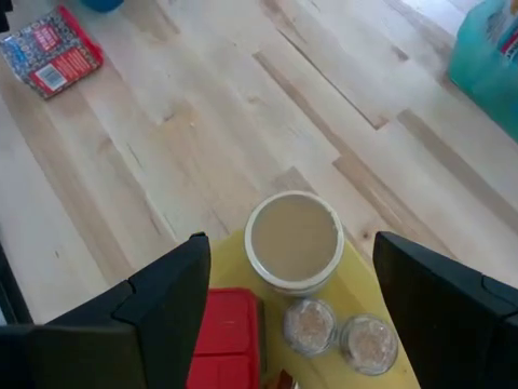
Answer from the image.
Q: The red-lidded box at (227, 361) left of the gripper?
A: Yes.
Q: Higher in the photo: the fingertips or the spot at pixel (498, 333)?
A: The fingertips.
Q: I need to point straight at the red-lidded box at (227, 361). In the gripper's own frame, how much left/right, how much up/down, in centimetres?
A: Left 3.4 centimetres, then down 11.4 centimetres.
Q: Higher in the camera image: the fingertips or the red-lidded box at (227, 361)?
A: The fingertips.
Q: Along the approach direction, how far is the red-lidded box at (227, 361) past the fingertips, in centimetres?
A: 6.7 centimetres.
